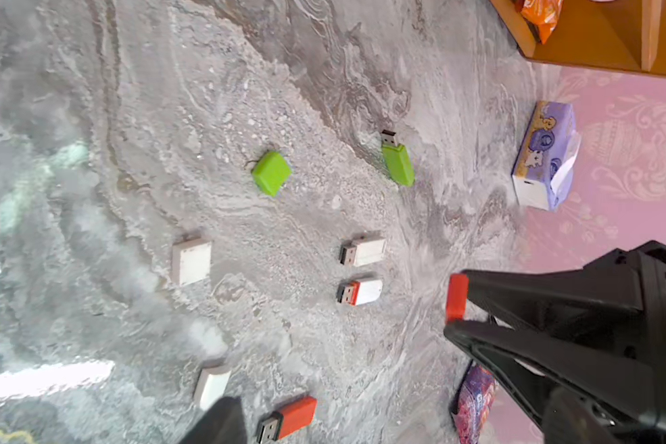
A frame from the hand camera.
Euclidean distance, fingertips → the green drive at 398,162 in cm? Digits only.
26.6
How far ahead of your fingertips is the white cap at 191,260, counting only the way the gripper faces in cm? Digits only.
11.1
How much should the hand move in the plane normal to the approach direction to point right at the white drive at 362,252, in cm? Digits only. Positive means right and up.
-2.6, -13.1
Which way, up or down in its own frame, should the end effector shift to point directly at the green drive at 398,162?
down
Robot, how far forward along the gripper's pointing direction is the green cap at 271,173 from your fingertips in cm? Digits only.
15.7
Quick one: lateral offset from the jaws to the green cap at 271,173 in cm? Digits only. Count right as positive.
-6.9
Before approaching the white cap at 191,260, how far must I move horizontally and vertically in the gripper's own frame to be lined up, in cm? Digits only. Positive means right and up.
-9.8, -5.2
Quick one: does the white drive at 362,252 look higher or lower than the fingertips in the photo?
higher
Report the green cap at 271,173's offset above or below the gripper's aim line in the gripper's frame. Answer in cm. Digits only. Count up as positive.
-3.3
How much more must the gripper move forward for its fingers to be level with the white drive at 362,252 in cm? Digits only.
21.9
